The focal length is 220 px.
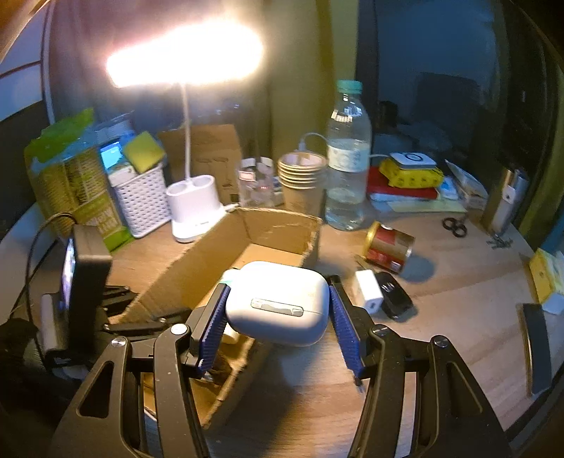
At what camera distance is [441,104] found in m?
0.410

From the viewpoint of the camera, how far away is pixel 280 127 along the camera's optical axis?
43.3cm

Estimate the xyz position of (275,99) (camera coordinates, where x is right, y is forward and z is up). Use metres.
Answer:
(-0.007, 0.397, 0.274)

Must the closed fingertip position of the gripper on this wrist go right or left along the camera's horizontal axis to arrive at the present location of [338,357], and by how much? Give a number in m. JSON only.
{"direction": "right", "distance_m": 0.060}

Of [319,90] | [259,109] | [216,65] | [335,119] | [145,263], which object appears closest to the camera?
[216,65]

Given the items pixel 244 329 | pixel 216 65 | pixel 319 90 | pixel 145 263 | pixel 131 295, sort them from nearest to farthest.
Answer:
pixel 244 329 → pixel 216 65 → pixel 131 295 → pixel 145 263 → pixel 319 90

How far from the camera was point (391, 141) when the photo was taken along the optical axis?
508 mm

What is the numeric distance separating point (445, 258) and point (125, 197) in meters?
0.544

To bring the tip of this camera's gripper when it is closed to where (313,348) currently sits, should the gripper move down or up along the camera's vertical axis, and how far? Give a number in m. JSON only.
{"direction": "down", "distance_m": 0.088}

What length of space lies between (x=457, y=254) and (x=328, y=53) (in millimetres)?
435

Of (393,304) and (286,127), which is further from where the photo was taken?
(286,127)

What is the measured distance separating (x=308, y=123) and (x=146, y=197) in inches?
13.93

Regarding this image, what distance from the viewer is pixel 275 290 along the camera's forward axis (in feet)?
0.347

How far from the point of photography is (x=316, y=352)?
19.9cm

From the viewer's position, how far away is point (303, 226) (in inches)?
10.74

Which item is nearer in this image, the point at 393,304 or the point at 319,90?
the point at 393,304

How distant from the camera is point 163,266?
301 mm

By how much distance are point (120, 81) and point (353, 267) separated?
363 mm

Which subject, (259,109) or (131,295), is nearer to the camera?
(131,295)

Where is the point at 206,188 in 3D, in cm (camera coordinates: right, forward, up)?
(-12.6, 35.5, 7.3)

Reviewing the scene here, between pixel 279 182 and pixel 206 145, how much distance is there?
145 mm

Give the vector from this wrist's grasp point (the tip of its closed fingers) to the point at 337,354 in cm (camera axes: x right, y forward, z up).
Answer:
(5.9, 6.5, -9.3)

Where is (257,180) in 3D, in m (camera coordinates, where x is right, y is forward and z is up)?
(-0.032, 0.316, 0.074)

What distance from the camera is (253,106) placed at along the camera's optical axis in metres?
0.402

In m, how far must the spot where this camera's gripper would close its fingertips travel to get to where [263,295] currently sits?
0.028

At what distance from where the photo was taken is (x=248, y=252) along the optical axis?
12.56 inches

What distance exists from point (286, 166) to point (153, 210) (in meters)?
0.257
